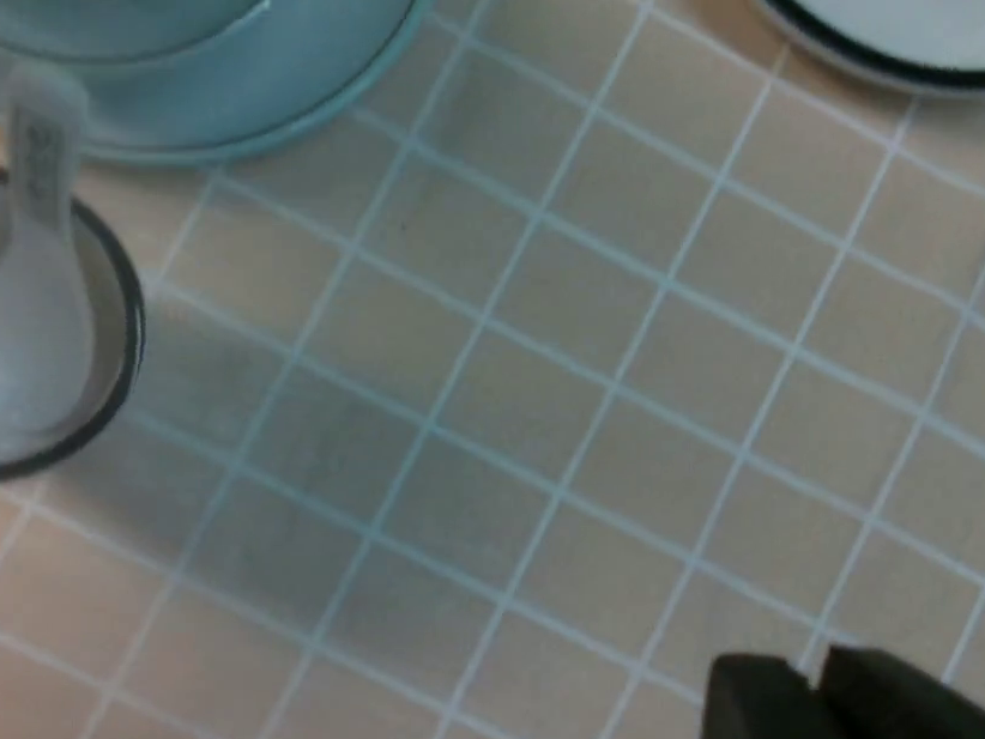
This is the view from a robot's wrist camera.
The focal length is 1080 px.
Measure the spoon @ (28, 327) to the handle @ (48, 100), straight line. Approximately 3.5 inches
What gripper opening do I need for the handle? Approximately 0.6 inches
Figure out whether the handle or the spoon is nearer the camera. The handle
